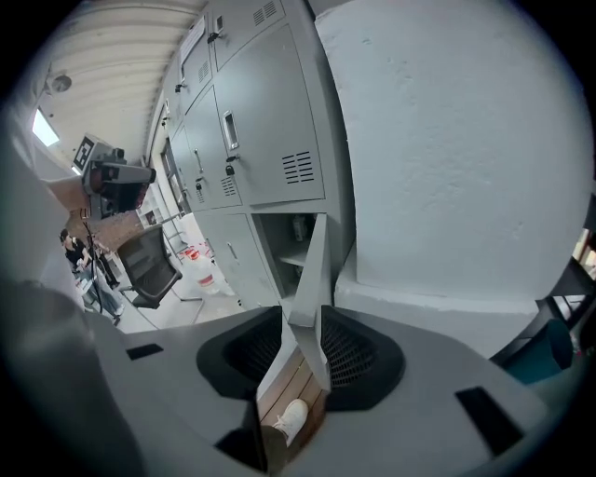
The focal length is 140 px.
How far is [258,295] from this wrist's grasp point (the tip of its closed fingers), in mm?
779

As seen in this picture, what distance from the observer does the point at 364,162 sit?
16.8 cm

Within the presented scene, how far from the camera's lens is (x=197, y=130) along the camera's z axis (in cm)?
39.3

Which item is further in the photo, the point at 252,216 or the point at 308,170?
the point at 252,216

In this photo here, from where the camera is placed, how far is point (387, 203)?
0.579 ft

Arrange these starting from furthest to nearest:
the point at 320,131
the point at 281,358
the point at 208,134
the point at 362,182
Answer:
the point at 281,358 > the point at 208,134 > the point at 320,131 > the point at 362,182

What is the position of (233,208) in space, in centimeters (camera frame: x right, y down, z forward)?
(-23.8, -10.4, 48.6)

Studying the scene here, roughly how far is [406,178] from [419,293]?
0.209 m

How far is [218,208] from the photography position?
1.805 feet

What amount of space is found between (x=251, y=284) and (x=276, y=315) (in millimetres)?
730

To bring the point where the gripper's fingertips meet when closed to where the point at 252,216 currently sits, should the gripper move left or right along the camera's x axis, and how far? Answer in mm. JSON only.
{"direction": "left", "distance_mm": 143}

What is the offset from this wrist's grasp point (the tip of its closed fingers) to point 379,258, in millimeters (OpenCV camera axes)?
(148, -15, 116)

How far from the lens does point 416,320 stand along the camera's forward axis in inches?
7.89

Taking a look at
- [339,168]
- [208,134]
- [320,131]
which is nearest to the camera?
[320,131]

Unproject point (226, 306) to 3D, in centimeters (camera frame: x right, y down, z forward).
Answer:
(-74.3, 73.8, 128.6)

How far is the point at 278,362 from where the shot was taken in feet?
2.424

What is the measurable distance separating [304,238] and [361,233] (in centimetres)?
42.6

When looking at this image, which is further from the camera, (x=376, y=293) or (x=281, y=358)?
(x=281, y=358)

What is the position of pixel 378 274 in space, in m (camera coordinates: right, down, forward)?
(0.151, 0.071, 0.237)

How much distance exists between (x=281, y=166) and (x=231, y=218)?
33.7 centimetres

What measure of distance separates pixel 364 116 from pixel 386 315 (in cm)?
34.5

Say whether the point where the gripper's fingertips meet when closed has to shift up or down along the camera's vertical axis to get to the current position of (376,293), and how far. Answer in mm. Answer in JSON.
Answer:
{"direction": "down", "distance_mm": 59}

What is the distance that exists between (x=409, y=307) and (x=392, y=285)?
0.053m

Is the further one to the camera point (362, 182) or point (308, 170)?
point (308, 170)

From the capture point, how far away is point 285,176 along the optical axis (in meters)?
0.306

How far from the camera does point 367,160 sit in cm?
16.4

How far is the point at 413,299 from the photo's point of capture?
201mm
